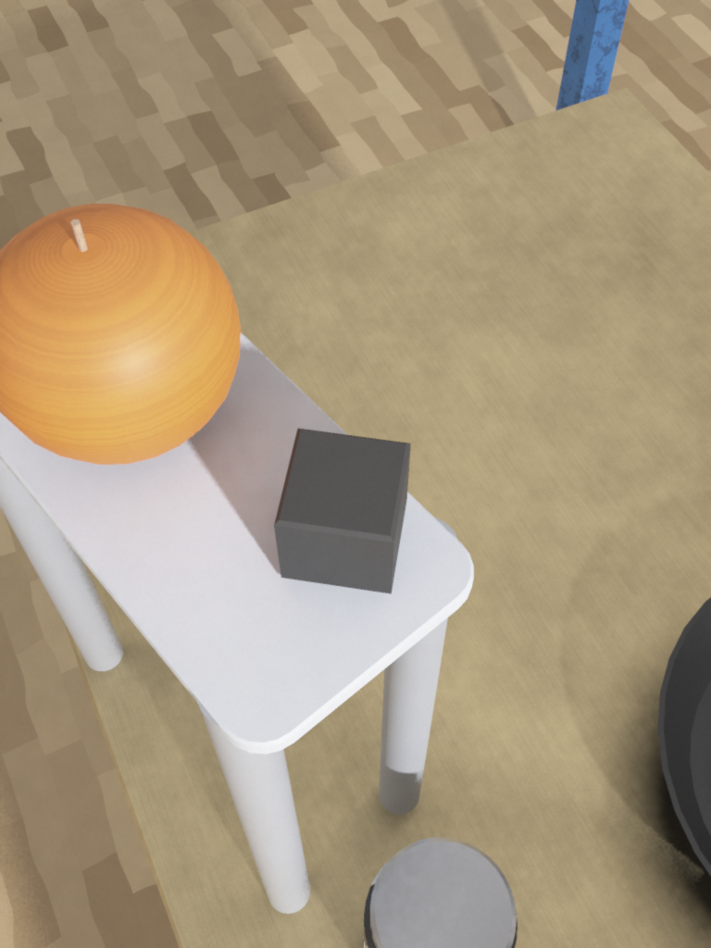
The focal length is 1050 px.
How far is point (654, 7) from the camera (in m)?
2.285
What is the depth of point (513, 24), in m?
2.255
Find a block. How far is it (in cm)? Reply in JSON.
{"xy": [343, 510], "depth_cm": 30.5}
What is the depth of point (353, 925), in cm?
53.5
